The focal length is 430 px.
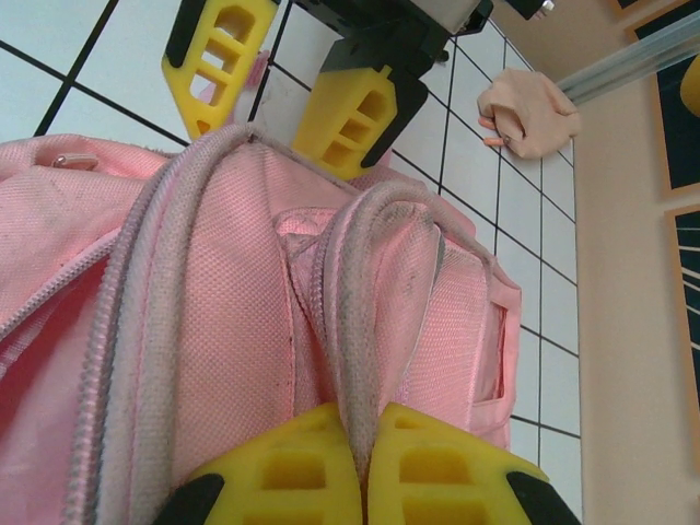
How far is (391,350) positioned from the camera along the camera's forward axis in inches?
3.57

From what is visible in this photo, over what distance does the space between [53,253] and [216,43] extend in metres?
0.083

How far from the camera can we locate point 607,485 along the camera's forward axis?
20.18 inches

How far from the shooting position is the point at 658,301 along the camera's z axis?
0.547 meters

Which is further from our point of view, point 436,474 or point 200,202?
point 200,202

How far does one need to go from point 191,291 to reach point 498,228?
453 mm

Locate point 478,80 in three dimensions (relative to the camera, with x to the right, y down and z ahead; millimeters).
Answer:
(158, -228, 525)

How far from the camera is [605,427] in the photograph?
536 millimetres

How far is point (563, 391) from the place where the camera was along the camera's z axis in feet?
1.697

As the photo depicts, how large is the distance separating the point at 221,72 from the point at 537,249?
0.486 m

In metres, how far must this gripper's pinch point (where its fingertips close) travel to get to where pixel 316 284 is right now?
0.032

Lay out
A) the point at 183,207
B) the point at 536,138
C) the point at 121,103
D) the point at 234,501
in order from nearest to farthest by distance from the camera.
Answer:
the point at 234,501, the point at 183,207, the point at 121,103, the point at 536,138

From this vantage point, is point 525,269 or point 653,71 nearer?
point 525,269

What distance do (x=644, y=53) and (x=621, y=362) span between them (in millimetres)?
478

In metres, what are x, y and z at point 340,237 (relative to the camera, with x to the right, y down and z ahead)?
(-0.002, -0.006, 0.090)

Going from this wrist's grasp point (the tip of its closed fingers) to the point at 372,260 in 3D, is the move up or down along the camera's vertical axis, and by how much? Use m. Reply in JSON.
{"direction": "up", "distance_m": 0.036}

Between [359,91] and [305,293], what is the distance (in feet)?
0.307

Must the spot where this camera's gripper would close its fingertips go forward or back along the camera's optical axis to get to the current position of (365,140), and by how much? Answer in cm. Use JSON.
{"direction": "forward", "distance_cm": 7.8}

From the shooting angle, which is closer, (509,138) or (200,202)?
(200,202)

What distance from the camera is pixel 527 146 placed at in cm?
53.1

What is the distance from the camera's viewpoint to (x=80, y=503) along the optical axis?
0.065 metres

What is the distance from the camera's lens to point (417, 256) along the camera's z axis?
103mm

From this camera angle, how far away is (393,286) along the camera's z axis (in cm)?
9.7

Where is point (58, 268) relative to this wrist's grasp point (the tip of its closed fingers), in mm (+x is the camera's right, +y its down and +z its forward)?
(-82, -34, 25)

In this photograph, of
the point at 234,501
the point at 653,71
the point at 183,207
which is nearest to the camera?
the point at 234,501

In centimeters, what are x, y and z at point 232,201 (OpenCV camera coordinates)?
(-2.7, -1.5, 9.9)

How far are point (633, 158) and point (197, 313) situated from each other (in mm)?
740
